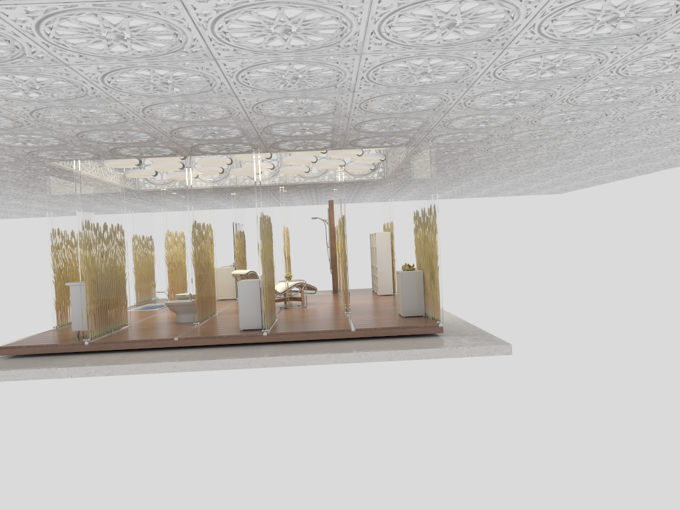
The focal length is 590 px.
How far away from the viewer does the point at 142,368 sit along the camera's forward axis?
732 centimetres

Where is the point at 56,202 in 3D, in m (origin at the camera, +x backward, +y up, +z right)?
(-10.23, 0.92, -4.92)

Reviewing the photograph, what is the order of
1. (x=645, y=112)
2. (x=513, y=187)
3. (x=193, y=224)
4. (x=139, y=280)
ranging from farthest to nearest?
1. (x=513, y=187)
2. (x=139, y=280)
3. (x=193, y=224)
4. (x=645, y=112)

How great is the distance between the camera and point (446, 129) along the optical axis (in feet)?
28.3

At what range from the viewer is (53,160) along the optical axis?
31.3 feet

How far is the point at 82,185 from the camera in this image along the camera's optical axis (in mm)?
8260

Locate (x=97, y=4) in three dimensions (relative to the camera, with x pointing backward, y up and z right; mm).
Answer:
(-3816, 1624, -1568)

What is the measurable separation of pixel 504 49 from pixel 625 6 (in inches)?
41.0

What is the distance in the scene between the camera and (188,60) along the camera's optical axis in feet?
16.2

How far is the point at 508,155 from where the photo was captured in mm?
11456

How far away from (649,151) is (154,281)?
12241 millimetres

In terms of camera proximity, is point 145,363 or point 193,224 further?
point 193,224

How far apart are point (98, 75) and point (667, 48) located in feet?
16.6

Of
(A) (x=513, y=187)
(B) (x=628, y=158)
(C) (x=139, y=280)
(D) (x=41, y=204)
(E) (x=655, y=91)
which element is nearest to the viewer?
(E) (x=655, y=91)

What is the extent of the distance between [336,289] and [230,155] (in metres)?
4.31

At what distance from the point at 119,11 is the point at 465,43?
8.77 ft

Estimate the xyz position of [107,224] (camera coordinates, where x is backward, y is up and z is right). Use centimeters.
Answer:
(-918, 48, -362)

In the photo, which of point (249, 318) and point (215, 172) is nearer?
point (249, 318)

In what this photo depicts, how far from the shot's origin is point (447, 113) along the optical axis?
7.44 m

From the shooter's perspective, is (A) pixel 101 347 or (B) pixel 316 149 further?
(B) pixel 316 149

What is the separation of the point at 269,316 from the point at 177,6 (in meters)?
5.48

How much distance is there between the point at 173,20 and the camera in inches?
161

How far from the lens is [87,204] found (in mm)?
8435
